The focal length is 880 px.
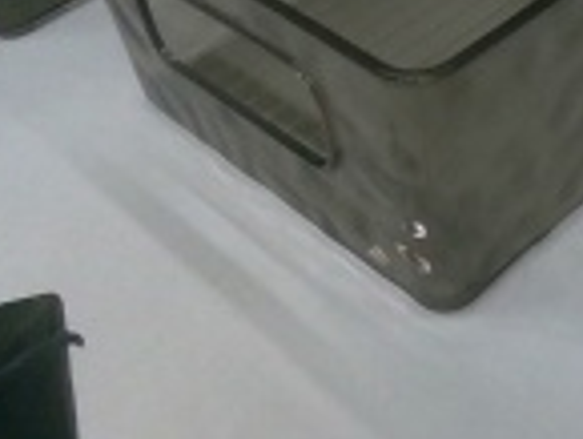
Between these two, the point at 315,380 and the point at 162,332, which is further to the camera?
the point at 162,332

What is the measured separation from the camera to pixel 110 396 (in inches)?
8.89

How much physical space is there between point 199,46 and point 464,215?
0.105m

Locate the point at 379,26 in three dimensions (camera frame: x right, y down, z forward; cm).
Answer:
(3.2, -6.8, 31.1)

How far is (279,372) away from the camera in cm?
22.0

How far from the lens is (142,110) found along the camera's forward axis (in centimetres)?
30.8

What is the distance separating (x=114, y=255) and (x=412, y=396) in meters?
0.102

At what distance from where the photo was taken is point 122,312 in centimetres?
24.5

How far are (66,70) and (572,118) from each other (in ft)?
0.644

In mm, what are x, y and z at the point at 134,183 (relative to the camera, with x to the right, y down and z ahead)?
(-47, -11, 282)

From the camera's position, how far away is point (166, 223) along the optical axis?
10.49 inches

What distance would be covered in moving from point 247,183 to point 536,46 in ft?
0.369

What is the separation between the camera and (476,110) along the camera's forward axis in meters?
0.181

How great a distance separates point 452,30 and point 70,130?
0.133 meters

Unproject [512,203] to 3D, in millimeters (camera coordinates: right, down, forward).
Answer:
(54, -4, 210)

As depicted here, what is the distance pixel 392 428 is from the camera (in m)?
0.202

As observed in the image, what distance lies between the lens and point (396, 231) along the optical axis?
210 millimetres

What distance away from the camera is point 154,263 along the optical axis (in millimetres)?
256

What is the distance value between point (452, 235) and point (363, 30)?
0.130 metres
